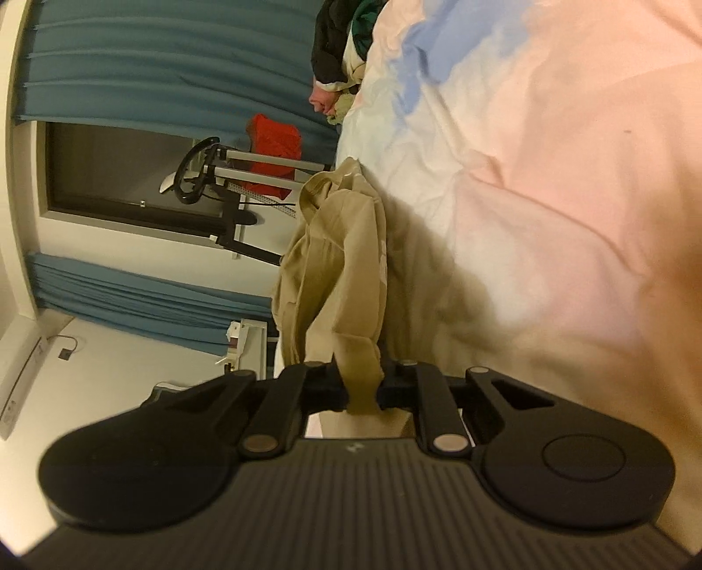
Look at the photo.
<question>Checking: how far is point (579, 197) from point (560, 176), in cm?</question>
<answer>1.6 cm or so.</answer>
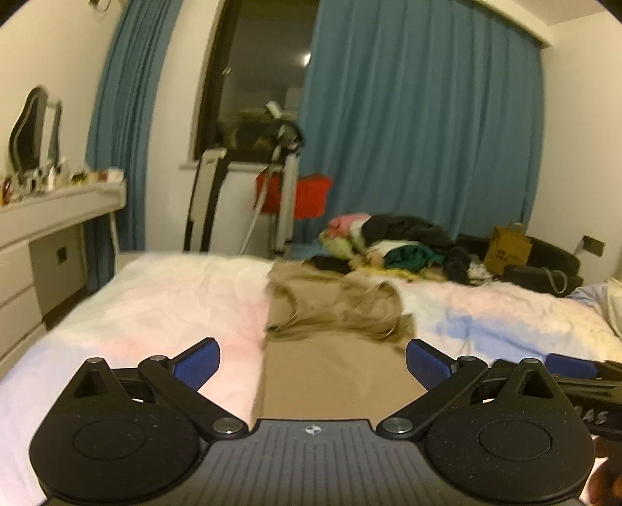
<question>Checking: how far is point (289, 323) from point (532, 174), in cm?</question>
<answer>218.7 cm or so.</answer>
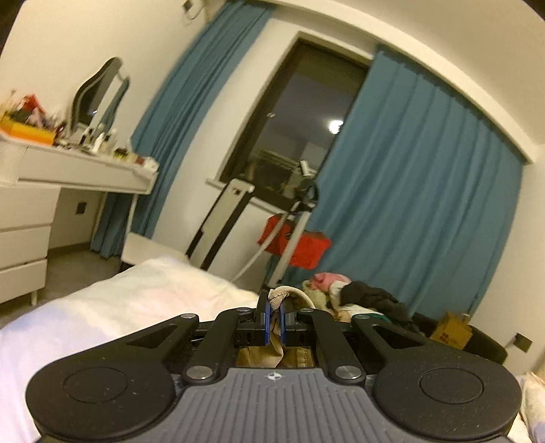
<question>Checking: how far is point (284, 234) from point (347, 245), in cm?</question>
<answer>63.6 cm or so.</answer>
